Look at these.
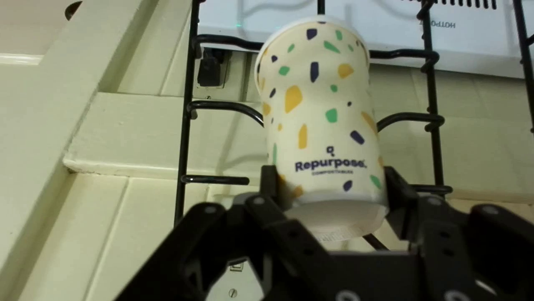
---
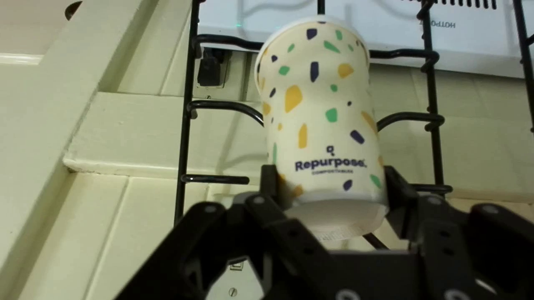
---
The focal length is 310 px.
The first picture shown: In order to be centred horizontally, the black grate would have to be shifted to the right.
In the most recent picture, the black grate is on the left.
